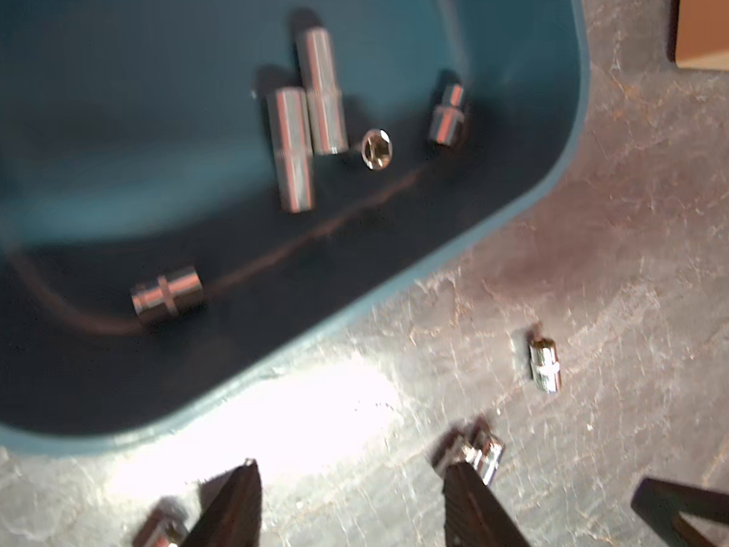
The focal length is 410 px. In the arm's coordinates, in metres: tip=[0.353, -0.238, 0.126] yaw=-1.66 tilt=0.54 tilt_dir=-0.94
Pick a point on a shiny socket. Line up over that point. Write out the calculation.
Shiny socket: at (314, 46)
Where the gripper would land: (254, 335)
Offset right in the picture ~ 0.024 m
Offset up in the picture ~ 0.120 m
Picture right, in the arm's axes = (cos(yaw), sin(yaw)) = (cos(-1.66), sin(-1.66)) = (-0.089, -0.996)
Picture up, in the arm's axes = (-sin(yaw), cos(yaw)) = (0.996, -0.089)
Move = offset right * picture right + offset up * picture up = 0.024 * (-0.089, -0.996) + 0.120 * (0.996, -0.089) = (0.117, -0.035) m
Target = tip + move = (0.353, -0.238) + (0.117, -0.035) = (0.470, -0.273) m
Length of the move = sqrt(0.117**2 + (-0.035)**2) = 0.122 m
Lined up to begin with (within 0.02 m)? 0.122 >= 0.02, so no
